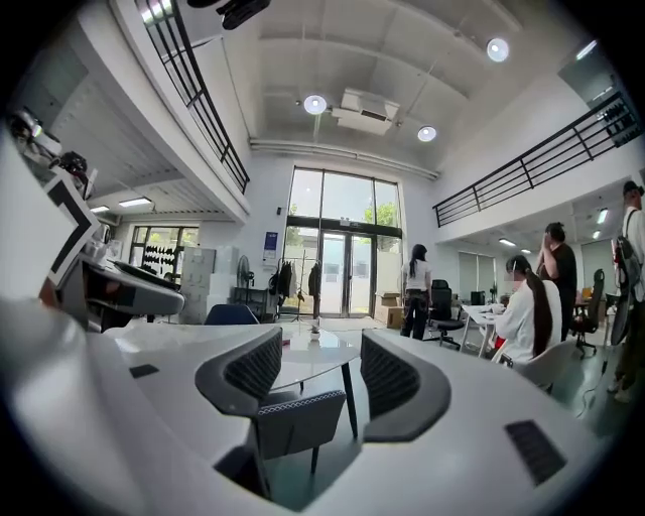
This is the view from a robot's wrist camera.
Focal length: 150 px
Input: Give the depth of the spot at (326,318) relative to the camera. (in feet) Use a full sentence.
Output: Measured from the camera, the spot at (326,318) is 12.7 feet away.
Input: Compute the depth of the spot at (444,271) in camera coordinates. (in feet) Use a full sentence.
Output: The camera is separated from the spot at (444,271) by 13.9 feet.
Input: Which is the closer of the two, the spot at (204,280) or the spot at (294,216)? Use a full sentence.
Output: Of the spot at (294,216) and the spot at (204,280), the one nearer the lens is the spot at (204,280).
Input: Are the camera and the spot at (260,199) more than 5 feet apart? True or false?
Output: True.
Input: The spot at (294,216) is how far from the spot at (260,199)? (in feet) Use a full sentence.
Output: The spot at (260,199) and the spot at (294,216) are 3.6 feet apart.
Input: Give me the depth of the spot at (400,186). (in feet) Use a full sentence.
Output: The camera depth at the spot at (400,186) is 15.1 feet.
